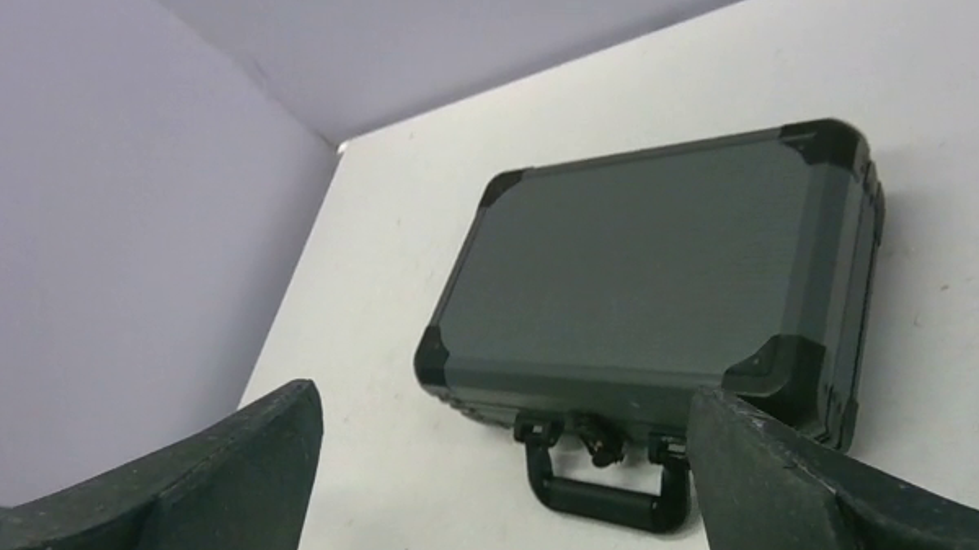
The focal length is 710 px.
The arm's lateral step to align the jaws with the glossy black handle at pixel (625,508) is 7.9 cm right.
Counting only the direction the gripper points, the glossy black handle at pixel (625,508) is ahead of the jaw tips by 13.0 cm.
